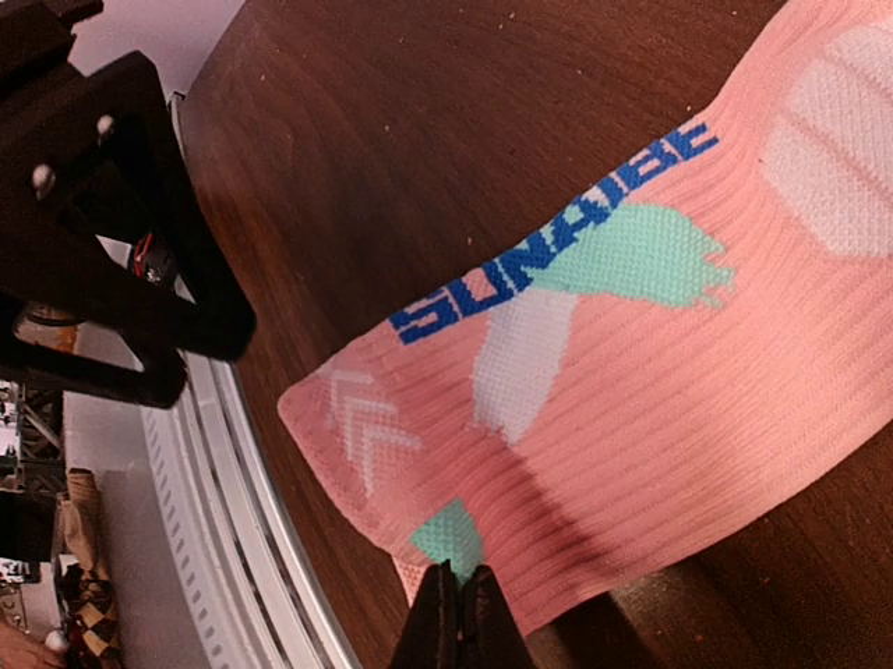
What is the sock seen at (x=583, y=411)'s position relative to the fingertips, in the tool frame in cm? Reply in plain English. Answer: 2.5 centimeters right, 3.4 centimeters up and 1.7 centimeters forward, relative to the hand.
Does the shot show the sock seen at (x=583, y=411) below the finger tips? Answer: No.
